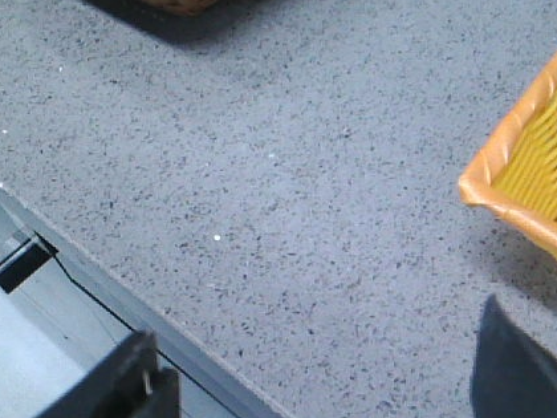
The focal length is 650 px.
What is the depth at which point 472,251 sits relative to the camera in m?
0.333

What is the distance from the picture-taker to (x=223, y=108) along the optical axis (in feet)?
1.347

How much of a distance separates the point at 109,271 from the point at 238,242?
0.225 feet

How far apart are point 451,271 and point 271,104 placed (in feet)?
0.514

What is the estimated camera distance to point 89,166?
1.287ft

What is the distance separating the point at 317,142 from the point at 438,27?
129mm

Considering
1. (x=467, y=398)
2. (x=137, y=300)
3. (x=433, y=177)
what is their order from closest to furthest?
1. (x=467, y=398)
2. (x=137, y=300)
3. (x=433, y=177)

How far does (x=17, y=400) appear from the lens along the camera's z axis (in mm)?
1229

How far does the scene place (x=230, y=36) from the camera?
0.450 metres

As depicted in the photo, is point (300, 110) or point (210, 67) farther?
point (210, 67)

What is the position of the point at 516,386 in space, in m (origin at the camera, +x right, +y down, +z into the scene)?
(0.034, 0.025, 0.093)

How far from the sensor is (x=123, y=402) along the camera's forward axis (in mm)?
93

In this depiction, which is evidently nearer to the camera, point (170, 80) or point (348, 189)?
point (348, 189)

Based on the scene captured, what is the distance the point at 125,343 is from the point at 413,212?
0.261m

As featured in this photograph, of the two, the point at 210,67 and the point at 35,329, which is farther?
the point at 35,329

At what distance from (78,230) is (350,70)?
194mm

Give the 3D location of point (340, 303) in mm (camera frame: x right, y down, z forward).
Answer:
(31, 47, 324)

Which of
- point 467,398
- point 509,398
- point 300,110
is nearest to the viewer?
point 509,398

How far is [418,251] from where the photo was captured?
1.105ft

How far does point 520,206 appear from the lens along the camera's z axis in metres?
0.263

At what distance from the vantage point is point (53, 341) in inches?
50.77

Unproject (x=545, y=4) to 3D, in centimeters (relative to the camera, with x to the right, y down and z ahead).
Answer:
(18.4, -14.0, 44.1)

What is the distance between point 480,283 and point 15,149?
28.3 centimetres
